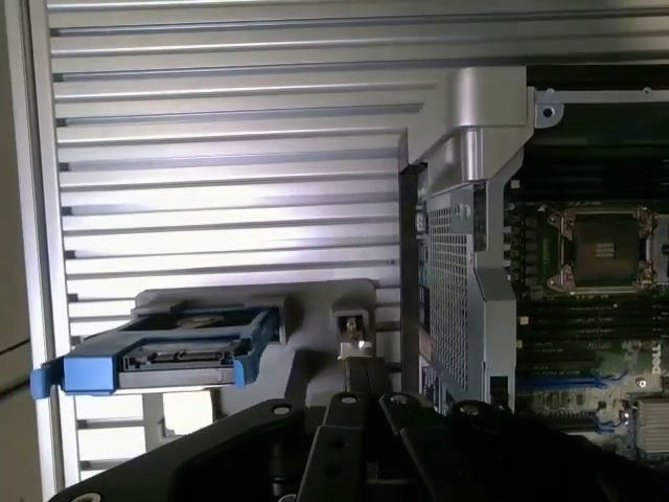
What distance separates the surface at (131, 108) from the camera? Answer in a sentence.
I'd estimate 14.7 inches.
Locate the disk with one point.
(172, 359)
From where this photo was taken, how far away is the surface at (159, 466)? Tell me briefly.
3.3 inches.
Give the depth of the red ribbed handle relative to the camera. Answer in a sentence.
This photo doesn't show any red ribbed handle.
